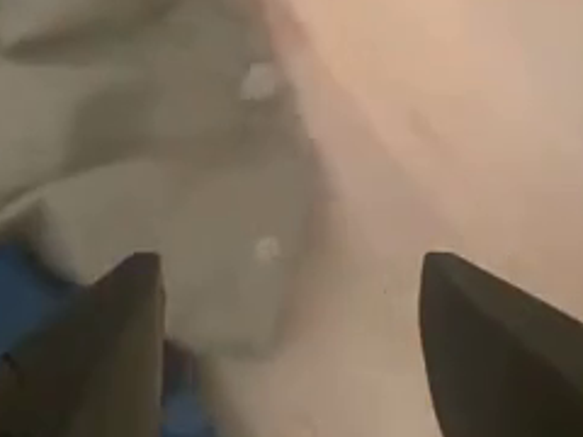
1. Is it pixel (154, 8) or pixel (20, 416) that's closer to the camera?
pixel (20, 416)
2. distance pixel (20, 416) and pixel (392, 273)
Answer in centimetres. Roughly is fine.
23
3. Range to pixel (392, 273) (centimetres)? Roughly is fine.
29
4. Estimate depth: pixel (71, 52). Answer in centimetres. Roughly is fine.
29
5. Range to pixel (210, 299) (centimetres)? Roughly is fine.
26
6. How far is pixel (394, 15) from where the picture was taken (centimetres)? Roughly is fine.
29
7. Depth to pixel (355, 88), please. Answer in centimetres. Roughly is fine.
30
